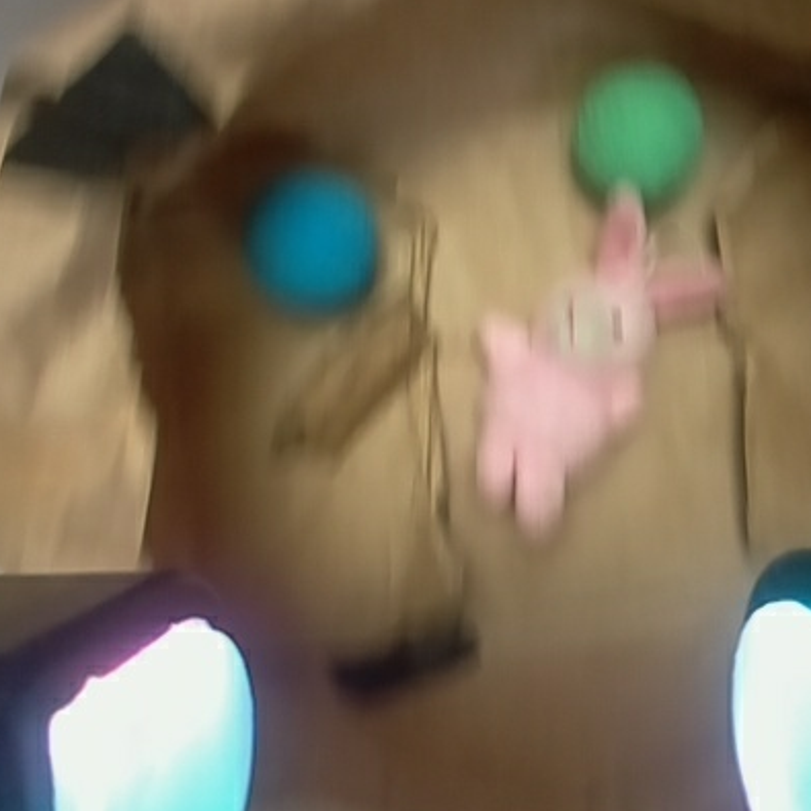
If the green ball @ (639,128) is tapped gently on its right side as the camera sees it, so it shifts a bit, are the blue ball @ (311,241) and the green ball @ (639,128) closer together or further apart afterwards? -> closer together
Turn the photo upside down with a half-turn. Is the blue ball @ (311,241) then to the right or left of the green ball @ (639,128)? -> right
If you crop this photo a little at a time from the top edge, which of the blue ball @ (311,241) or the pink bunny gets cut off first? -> the blue ball
